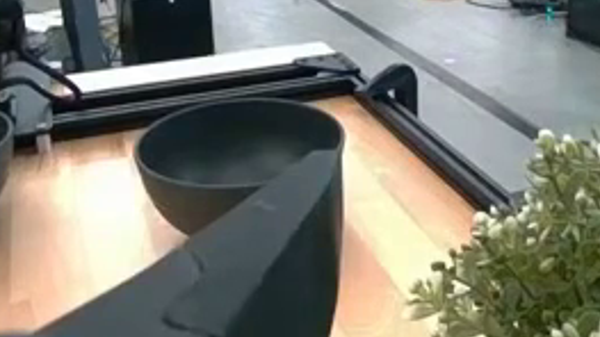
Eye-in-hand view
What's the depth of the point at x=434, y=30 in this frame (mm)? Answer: 3938 millimeters
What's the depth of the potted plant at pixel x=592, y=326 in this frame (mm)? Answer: 193 millimeters
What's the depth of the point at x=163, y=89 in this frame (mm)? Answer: 810 millimeters
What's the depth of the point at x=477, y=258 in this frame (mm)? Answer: 236 millimeters
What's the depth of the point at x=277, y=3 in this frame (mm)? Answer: 4262 millimeters
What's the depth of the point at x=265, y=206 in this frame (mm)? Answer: 92 millimeters
